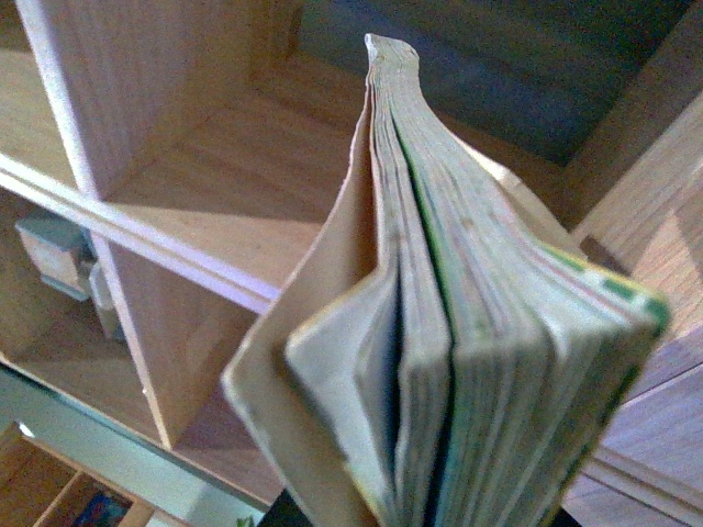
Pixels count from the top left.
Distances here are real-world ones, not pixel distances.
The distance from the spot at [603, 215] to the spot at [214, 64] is 332 millimetres.
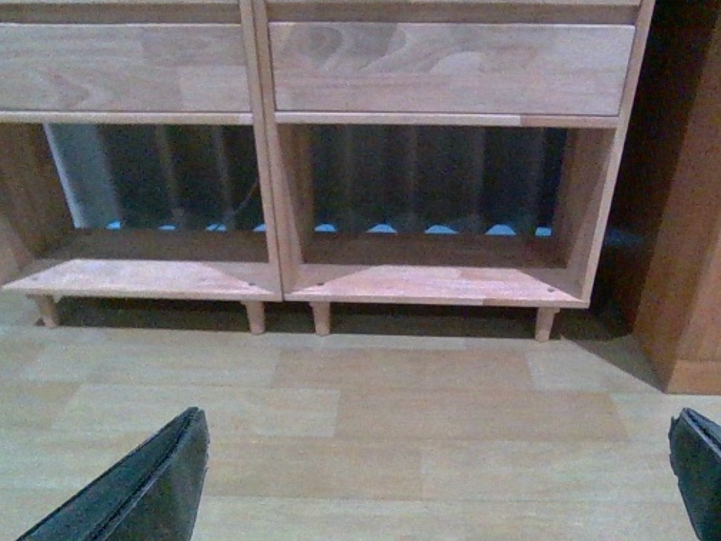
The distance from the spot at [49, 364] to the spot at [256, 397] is 406 millimetres.
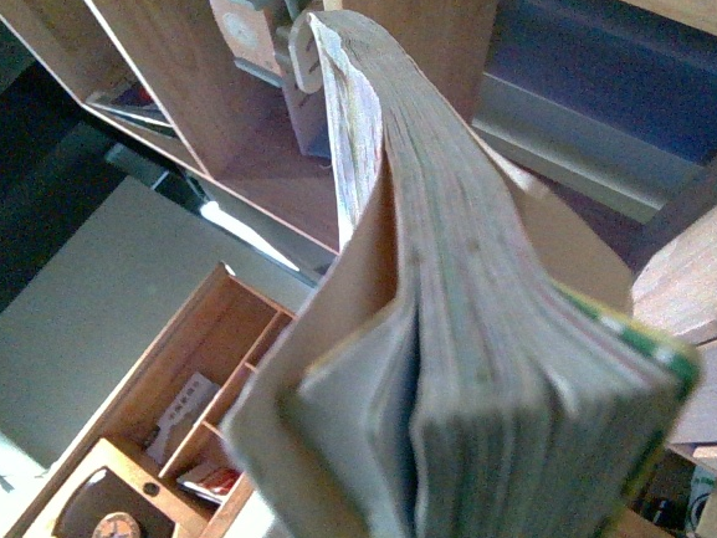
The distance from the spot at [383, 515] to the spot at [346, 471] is 7 millimetres.
